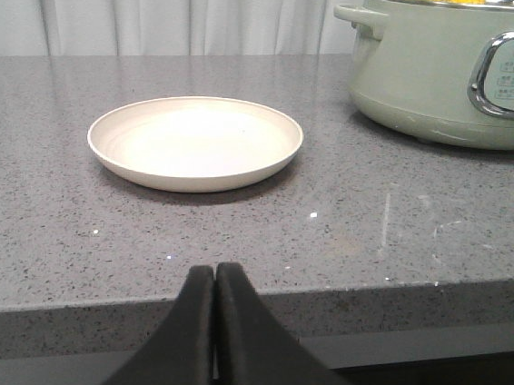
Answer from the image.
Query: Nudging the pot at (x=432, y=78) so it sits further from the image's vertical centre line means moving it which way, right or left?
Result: right
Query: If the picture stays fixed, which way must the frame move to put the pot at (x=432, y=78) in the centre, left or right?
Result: right
